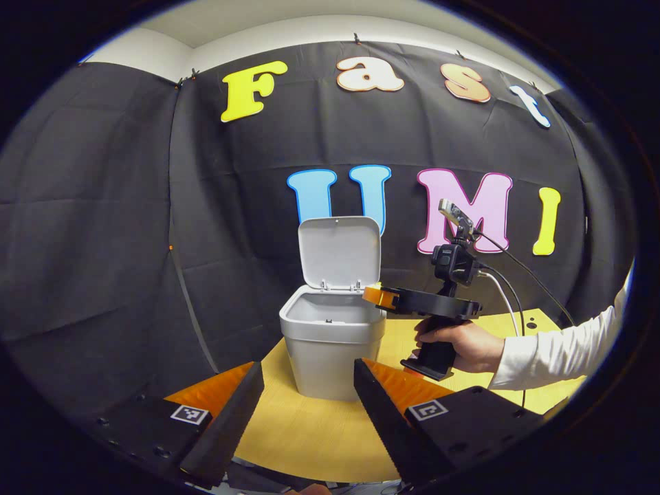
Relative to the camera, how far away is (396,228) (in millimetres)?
690

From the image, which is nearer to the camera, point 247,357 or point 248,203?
point 248,203

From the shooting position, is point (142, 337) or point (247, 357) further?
point (247, 357)

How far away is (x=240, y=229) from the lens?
2.525ft

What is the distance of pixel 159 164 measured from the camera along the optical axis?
544mm

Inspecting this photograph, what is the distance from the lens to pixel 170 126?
0.54 m

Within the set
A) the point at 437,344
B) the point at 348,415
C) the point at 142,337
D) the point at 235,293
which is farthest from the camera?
the point at 235,293

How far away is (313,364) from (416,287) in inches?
20.36

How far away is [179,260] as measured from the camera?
2.196 feet

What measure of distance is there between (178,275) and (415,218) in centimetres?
86.3

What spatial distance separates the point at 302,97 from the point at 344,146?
263 mm

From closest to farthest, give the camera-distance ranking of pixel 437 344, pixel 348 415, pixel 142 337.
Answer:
pixel 437 344 < pixel 348 415 < pixel 142 337

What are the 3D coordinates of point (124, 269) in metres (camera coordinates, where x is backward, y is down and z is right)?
(-0.451, 0.071, -0.627)

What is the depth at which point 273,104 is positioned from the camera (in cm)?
61.3

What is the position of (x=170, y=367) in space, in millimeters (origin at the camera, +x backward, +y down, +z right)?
(-572, 540, -613)

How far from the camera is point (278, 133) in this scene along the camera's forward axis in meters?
0.65

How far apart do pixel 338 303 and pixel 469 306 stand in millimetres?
383

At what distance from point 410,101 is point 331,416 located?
3.495 feet

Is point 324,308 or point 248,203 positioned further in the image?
point 248,203

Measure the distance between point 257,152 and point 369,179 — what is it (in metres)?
0.40

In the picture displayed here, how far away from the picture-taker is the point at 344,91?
56.9 centimetres

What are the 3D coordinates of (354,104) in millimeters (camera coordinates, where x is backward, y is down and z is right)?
(-583, -534, 95)

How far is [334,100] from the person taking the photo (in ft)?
1.92
